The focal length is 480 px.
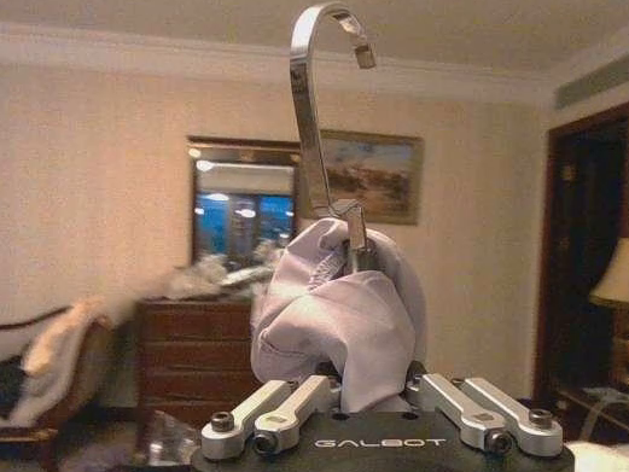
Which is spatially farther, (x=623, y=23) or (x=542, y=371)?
(x=542, y=371)

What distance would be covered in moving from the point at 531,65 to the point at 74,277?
3458 millimetres

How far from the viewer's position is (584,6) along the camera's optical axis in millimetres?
2472

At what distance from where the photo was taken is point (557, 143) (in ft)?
10.967

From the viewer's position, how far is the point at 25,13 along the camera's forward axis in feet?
9.737

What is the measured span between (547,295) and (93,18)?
11.503 feet

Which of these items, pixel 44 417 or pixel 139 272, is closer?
pixel 44 417

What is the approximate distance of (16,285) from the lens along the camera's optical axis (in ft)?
10.430

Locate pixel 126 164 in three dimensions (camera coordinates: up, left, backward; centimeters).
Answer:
(46.8, 124.1, -323.3)

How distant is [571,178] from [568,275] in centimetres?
70.8

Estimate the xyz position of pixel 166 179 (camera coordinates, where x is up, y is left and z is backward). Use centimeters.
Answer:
(37.6, 98.9, -325.6)

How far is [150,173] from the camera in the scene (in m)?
3.247

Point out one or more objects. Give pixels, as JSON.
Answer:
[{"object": "hanger", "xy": [308, 123]}]

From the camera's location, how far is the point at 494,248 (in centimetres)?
348.9

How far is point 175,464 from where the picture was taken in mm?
2507

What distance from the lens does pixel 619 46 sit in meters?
2.753

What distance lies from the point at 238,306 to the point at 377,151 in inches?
57.59

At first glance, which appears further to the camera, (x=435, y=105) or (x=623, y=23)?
(x=435, y=105)
